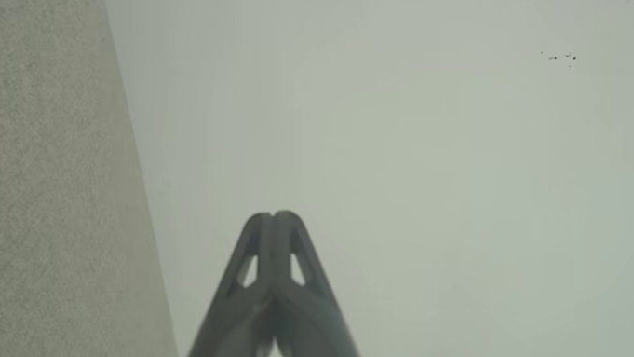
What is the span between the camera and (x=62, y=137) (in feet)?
0.83

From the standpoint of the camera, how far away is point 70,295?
0.26 meters

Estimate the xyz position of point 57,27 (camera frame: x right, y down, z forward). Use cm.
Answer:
(-14.7, -8.6, 24.9)

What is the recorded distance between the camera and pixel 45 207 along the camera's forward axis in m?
0.23

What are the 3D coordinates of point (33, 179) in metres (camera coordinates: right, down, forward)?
(-0.146, 0.000, 0.225)

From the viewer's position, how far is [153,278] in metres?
0.41

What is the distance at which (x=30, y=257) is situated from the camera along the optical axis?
0.726ft

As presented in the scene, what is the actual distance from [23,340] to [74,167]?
103mm

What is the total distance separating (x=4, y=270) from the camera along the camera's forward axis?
20.0cm

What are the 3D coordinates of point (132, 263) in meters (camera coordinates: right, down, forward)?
(-0.150, 0.069, 0.360)

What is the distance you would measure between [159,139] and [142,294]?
0.23 m

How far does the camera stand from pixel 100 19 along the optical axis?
0.31m

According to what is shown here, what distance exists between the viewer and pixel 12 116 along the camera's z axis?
0.21 meters

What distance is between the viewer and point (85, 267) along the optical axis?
0.28 meters
